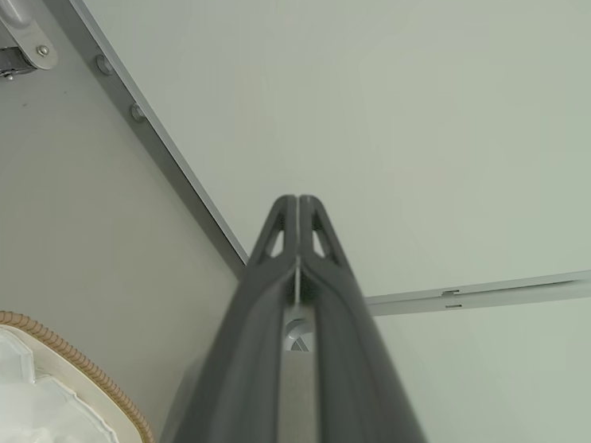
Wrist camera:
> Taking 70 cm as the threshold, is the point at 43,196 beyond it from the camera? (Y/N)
N
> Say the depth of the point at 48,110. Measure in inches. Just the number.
21.5
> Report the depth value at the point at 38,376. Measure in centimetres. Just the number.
37.6
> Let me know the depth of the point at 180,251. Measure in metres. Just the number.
0.774
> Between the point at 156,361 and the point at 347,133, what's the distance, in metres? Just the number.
0.498
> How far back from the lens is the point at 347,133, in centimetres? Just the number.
61.6
